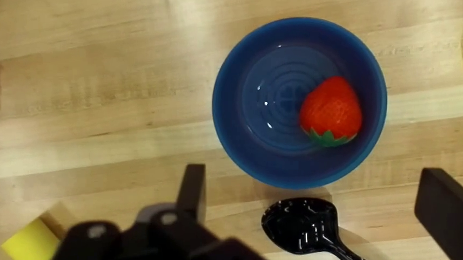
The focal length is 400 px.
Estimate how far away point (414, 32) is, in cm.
31.4
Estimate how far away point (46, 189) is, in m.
0.365
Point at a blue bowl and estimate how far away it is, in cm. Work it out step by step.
Position in the image: (299, 51)
Endpoints: (299, 18), (299, 189)
Size in pixels = 189 − 18 = 171 px
Actual size ≈ 11.7 cm
Depth = focal length × actual size / size in pixels = 400 × 11.7 / 171 = 27.4 cm
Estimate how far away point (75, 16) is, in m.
0.327
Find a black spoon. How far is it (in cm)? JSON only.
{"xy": [299, 219], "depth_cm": 32.8}
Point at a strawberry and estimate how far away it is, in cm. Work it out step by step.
Position in the image: (330, 110)
Endpoints: (308, 134), (356, 94)
Size in pixels = √((356 − 308)² + (134 − 94)²) = 62 px
Actual size ≈ 4.3 cm
Depth = focal length × actual size / size in pixels = 400 × 4.3 / 62 = 27.7 cm
